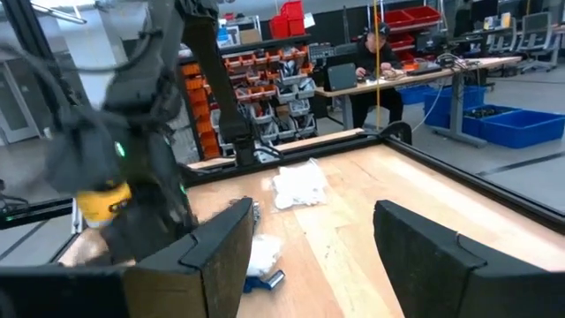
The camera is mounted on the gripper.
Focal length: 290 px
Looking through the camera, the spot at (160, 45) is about 364 millimeters away.
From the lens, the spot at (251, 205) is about 99 millimeters away.
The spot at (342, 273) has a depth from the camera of 366 millimeters.
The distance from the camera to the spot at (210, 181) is 718 millimeters.
